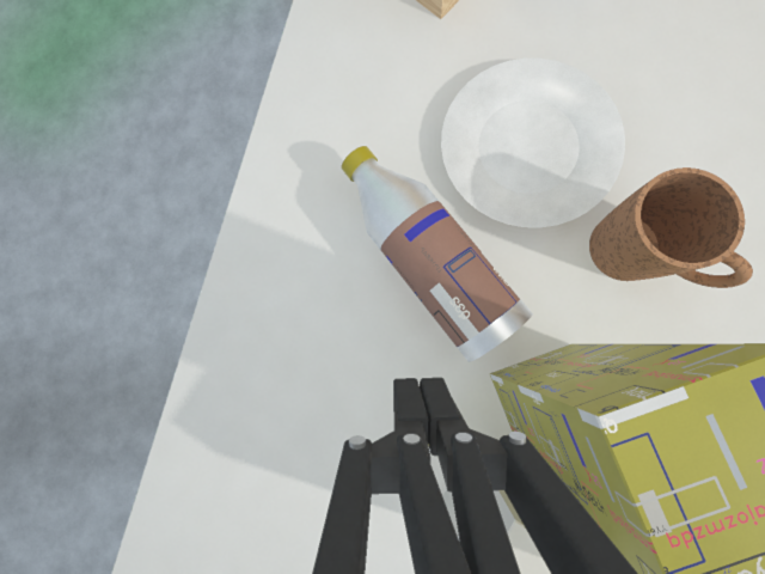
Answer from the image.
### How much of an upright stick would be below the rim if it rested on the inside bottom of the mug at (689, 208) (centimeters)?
8.7 cm

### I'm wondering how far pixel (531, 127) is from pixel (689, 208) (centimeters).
14.8 cm

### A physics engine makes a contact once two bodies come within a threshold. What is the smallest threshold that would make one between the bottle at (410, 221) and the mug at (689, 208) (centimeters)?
7.7 cm

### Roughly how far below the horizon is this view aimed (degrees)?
81°

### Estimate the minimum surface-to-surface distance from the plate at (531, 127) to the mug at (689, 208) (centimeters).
1.2 cm

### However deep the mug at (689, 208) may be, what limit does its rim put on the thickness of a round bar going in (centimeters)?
6.3 cm

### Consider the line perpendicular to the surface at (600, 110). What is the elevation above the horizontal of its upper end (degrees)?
76°

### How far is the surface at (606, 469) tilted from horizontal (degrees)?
90°

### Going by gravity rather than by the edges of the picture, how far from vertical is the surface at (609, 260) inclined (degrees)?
4°

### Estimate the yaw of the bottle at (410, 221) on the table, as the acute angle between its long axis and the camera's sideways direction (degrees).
53°

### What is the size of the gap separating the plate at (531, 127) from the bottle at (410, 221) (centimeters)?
2.7 cm

